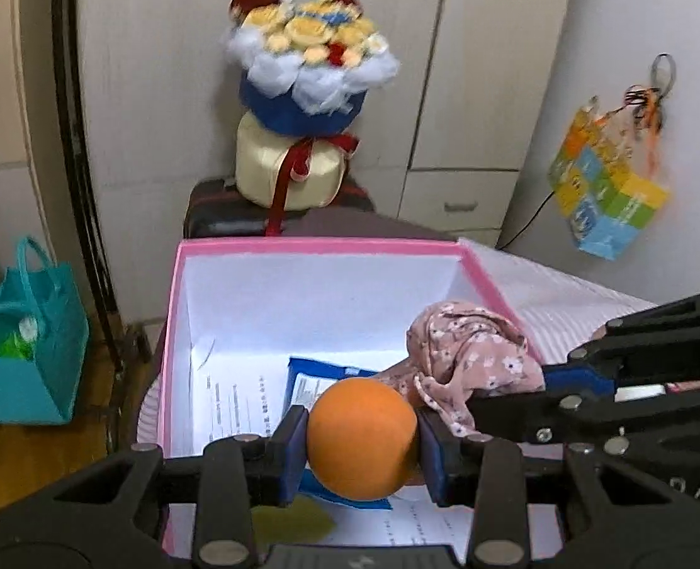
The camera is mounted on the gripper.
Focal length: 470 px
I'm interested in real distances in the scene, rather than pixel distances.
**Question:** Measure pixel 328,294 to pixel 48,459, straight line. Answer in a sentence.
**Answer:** The estimated distance from pixel 48,459 to pixel 328,294 is 37 in.

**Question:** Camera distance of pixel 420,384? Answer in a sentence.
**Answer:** Along the camera's viewing axis, pixel 420,384 is 6 in out.

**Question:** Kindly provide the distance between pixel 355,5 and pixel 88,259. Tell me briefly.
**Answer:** Straight-line distance, pixel 355,5 to pixel 88,259: 24 in.

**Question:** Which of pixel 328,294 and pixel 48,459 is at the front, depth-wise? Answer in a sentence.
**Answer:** Looking at pixel 328,294 and pixel 48,459, the camera sits closer to pixel 328,294.

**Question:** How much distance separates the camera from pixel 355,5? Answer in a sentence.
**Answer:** The distance from the camera to pixel 355,5 is 26 in.

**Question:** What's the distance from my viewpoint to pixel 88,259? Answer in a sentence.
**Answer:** Pixel 88,259 sits 28 in from the camera.

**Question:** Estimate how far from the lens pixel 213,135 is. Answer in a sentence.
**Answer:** The camera sees pixel 213,135 at a depth of 34 in.

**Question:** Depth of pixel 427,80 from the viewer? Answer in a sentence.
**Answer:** The camera is separated from pixel 427,80 by 37 in.

